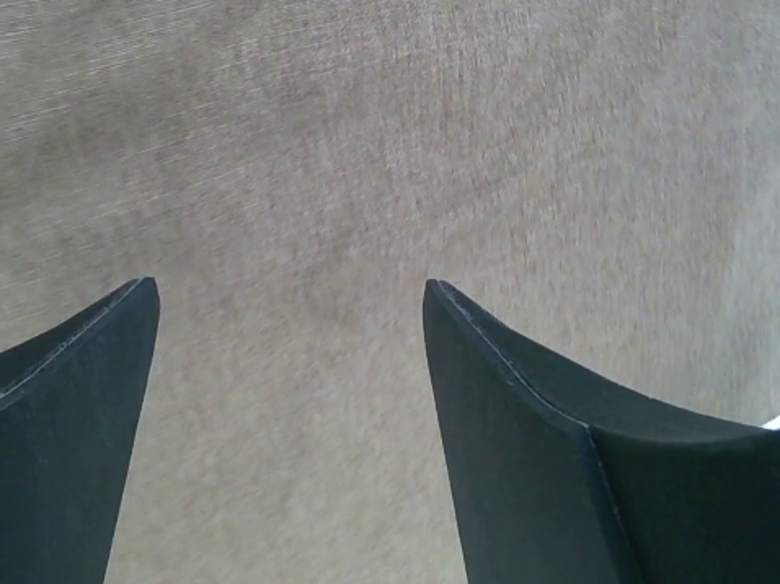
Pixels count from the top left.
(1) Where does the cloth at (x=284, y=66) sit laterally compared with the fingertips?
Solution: 4 mm left
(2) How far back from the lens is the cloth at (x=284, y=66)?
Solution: 219 mm
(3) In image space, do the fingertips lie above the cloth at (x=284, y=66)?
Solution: no
